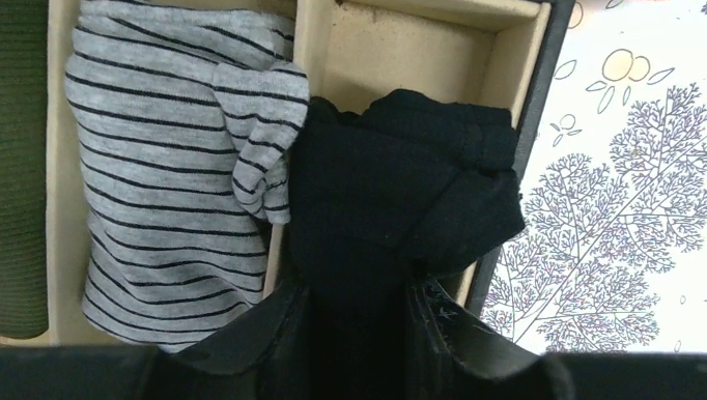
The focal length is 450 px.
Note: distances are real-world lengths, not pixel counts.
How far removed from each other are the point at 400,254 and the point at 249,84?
0.056 m

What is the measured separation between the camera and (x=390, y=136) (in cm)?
11.6

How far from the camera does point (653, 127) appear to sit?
0.156 m

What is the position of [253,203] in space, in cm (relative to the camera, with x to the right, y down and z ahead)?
(-2.6, 0.1, 11.6)

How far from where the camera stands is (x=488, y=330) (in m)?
0.086

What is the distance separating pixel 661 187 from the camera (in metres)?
0.160

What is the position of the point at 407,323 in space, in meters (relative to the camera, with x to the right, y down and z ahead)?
(0.013, 0.030, 0.107)

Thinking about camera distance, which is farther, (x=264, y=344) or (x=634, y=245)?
(x=634, y=245)

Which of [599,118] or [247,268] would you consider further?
[599,118]

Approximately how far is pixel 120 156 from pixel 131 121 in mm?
11

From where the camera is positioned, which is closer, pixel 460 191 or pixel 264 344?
pixel 264 344

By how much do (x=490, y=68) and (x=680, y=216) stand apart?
0.312 feet

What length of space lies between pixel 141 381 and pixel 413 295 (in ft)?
0.261

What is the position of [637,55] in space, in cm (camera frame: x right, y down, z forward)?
(9.8, -5.0, 15.0)

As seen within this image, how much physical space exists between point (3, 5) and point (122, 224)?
5.8cm

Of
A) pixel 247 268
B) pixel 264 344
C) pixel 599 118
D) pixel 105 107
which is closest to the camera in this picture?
pixel 264 344

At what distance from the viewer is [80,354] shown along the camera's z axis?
0.034 m

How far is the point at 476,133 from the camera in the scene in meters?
0.113

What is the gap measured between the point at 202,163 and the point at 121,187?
0.022m

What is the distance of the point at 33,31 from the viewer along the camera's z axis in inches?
4.40

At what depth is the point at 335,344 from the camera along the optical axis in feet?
0.385

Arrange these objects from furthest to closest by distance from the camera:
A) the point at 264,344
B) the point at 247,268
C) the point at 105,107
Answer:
the point at 247,268, the point at 105,107, the point at 264,344

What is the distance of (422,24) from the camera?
14.9 centimetres
